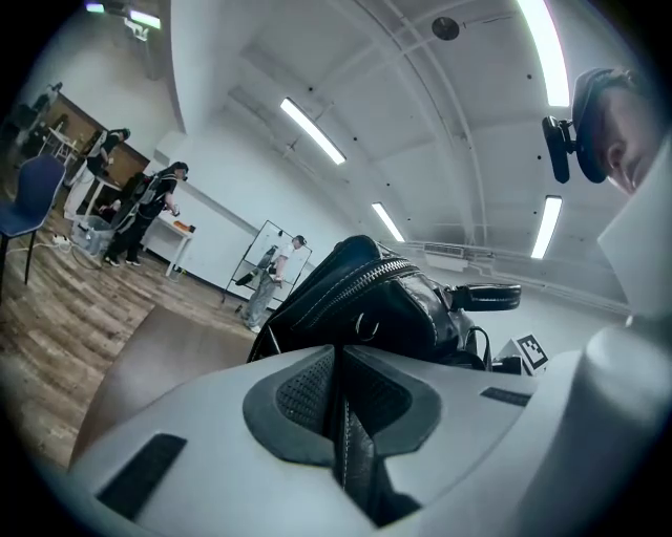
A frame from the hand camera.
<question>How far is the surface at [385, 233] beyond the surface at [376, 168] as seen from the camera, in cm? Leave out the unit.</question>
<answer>164</answer>
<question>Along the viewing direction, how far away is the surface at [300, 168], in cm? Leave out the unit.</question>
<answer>315</answer>
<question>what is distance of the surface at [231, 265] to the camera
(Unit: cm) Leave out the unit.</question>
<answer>277</answer>
